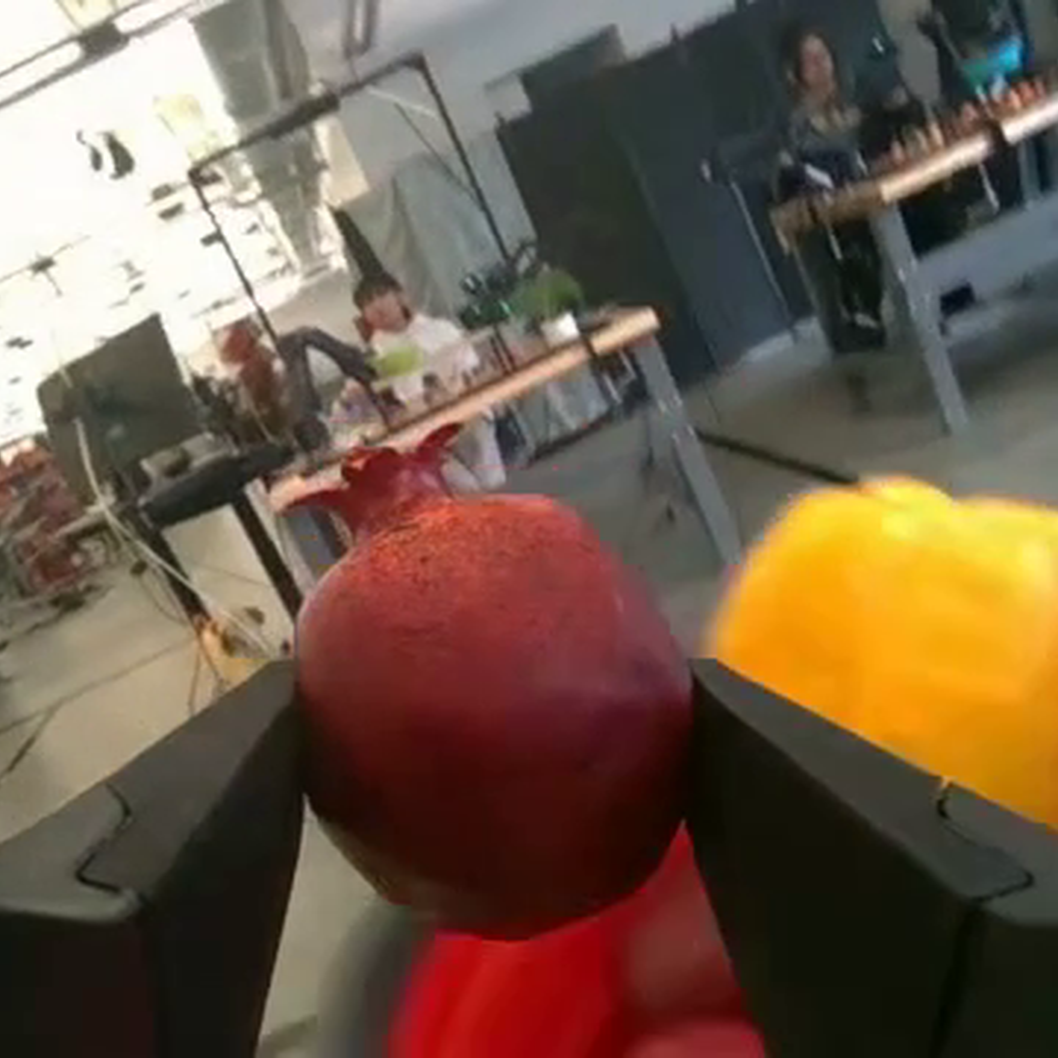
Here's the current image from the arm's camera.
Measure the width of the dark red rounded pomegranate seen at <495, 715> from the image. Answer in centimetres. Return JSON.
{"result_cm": 4.0}
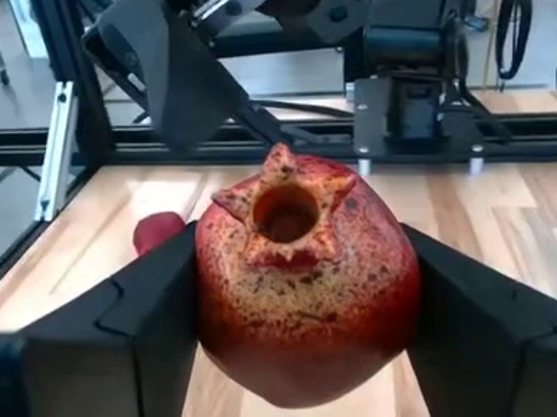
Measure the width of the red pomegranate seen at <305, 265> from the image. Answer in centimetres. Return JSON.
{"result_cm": 4.4}
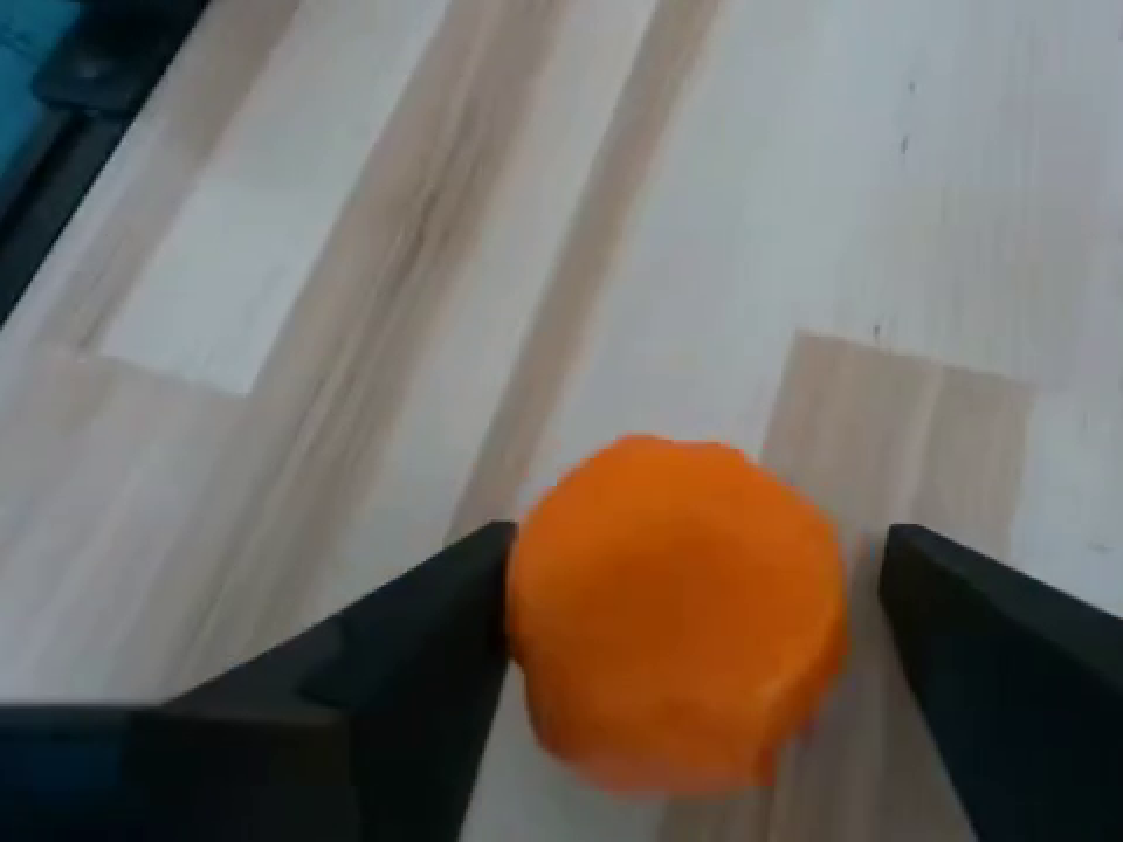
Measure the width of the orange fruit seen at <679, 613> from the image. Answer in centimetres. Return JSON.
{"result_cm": 3.7}
